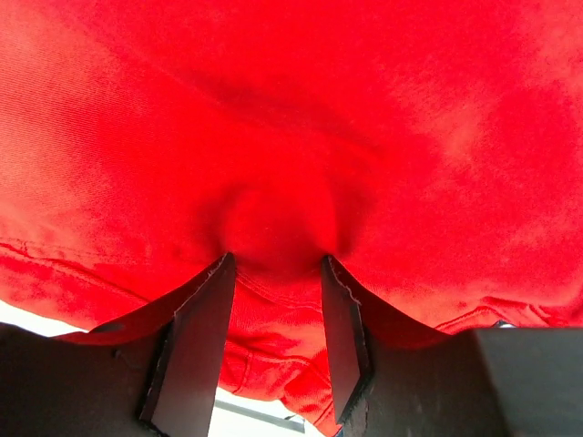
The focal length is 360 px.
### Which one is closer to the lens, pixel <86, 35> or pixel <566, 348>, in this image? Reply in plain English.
Pixel <566, 348> is nearer.

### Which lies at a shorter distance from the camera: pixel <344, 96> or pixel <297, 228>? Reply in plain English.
Pixel <344, 96>, it seems.

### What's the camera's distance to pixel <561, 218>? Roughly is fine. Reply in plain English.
Somewhere near 124 millimeters.

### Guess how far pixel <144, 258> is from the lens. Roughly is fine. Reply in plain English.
Roughly 135 millimeters from the viewpoint.

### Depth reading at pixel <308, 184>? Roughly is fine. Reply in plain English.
About 120 millimeters from the camera.

